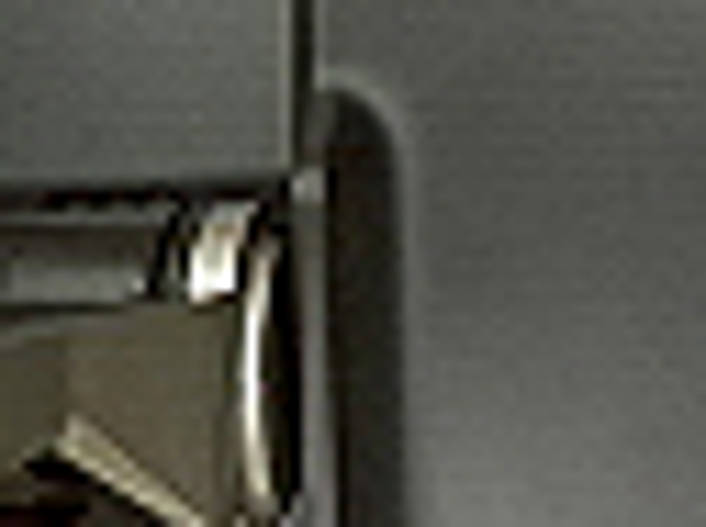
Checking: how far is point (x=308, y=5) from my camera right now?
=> 42.0 cm.
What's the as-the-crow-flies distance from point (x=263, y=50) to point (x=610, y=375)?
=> 19.4 cm.
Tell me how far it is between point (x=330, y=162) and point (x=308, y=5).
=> 6.8 cm.
